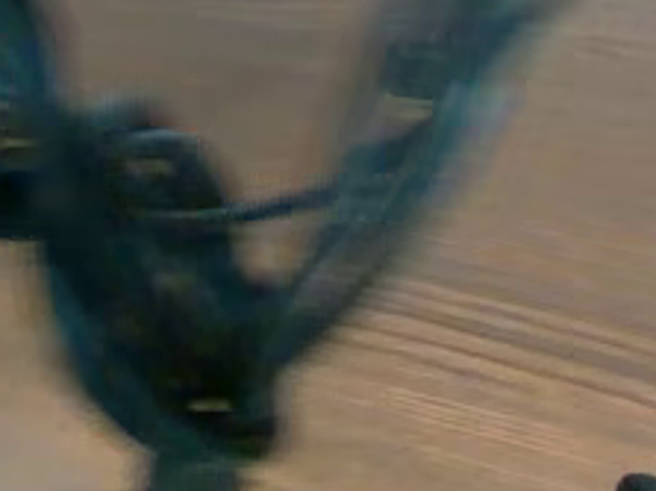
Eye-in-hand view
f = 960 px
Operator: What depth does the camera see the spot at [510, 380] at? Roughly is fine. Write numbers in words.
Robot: four hundred twelve millimetres
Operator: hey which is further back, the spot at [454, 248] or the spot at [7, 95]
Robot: the spot at [454, 248]
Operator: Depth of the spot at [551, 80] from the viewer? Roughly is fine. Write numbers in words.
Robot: four hundred sixty-nine millimetres
